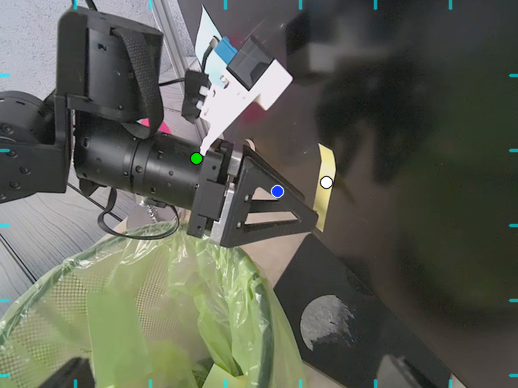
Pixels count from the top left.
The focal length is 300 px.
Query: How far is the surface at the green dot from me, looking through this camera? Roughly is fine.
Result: 23 cm
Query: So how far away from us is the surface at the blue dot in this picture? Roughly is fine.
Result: 23 cm
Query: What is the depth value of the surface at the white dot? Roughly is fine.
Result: 26 cm
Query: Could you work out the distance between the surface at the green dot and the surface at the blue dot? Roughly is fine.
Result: 7 cm
